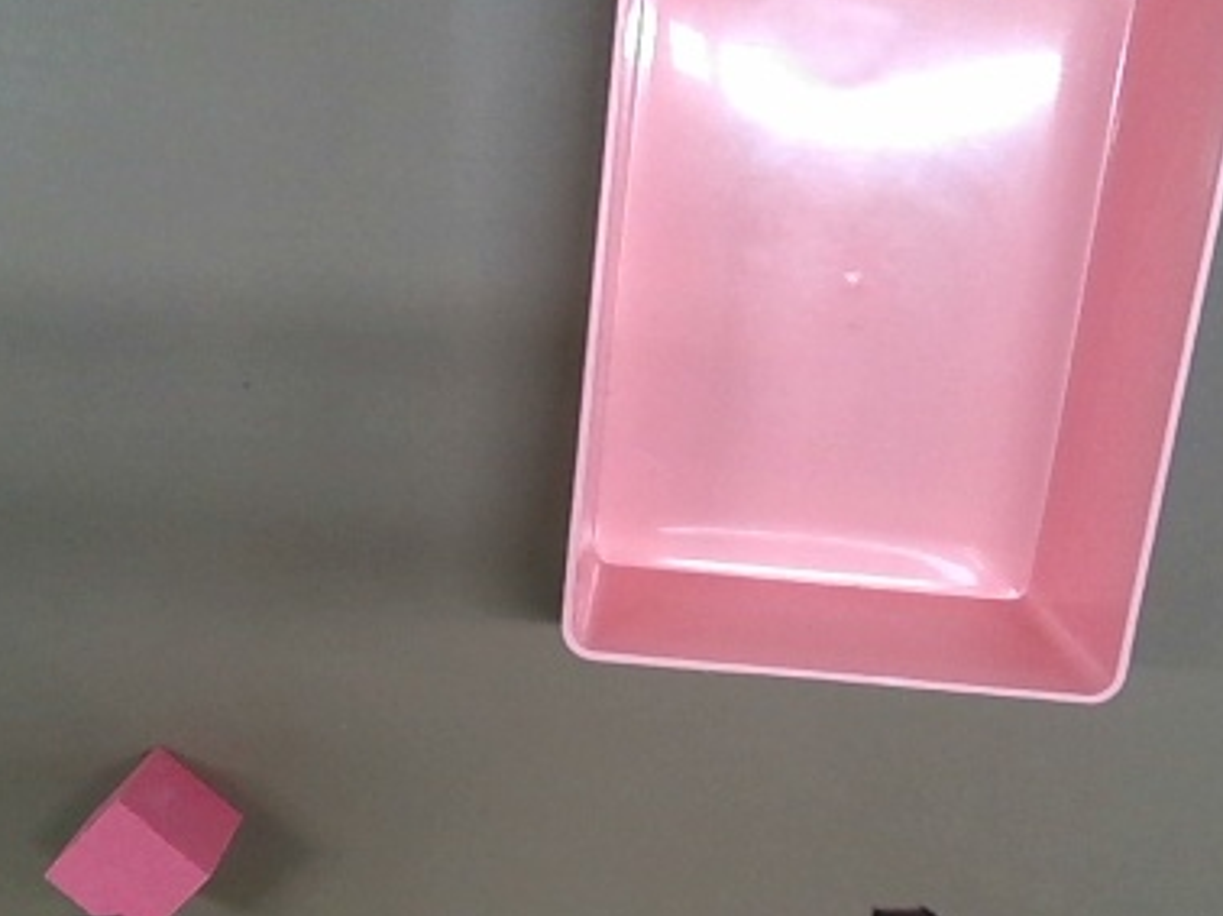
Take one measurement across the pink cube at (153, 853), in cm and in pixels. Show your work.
True span ≈ 6.0 cm
Edges: (101, 809), (195, 889)
Apparent span = sqrt((195 - 101)^2 + (889 - 809)^2) = 123 px
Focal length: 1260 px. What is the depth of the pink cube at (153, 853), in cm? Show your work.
Depth = focal length * true span / apparent span = 1260 * 6.0 / 123 = 61.5 cm
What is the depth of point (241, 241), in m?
0.592
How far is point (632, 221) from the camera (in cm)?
58.4
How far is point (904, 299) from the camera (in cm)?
59.0
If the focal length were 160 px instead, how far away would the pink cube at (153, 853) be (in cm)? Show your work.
Depth = focal length * true span / apparent span = 160 * 6.0 / 123 = 7.8 cm
